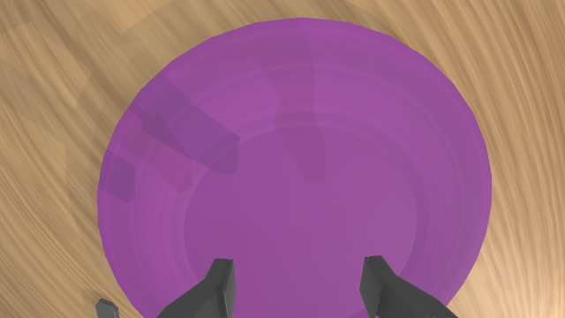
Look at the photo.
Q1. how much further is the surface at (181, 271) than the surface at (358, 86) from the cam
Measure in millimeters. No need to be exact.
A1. Around 32 millimetres, I think.

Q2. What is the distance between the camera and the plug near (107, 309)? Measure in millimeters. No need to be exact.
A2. The plug near (107, 309) sits about 184 millimetres away.

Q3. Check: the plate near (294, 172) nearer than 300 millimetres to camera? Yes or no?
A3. yes

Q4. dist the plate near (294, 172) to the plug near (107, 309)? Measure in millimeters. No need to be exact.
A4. They're about 189 millimetres apart.

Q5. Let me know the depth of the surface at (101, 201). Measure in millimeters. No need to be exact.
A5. Depth: 151 millimetres.

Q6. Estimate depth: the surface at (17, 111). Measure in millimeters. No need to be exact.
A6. 147 millimetres, roughly.

